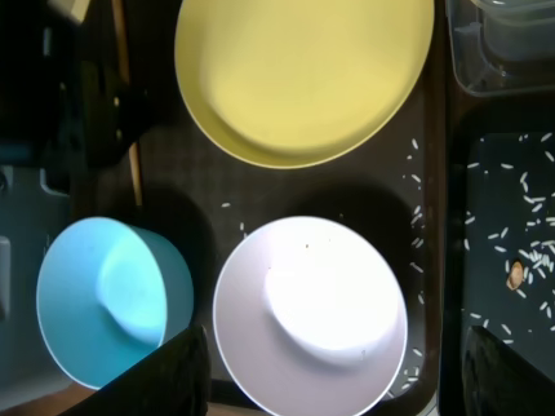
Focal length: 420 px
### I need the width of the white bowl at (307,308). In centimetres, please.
12.0 cm

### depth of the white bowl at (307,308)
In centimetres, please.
28.4 cm

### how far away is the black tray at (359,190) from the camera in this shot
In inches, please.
10.9 in

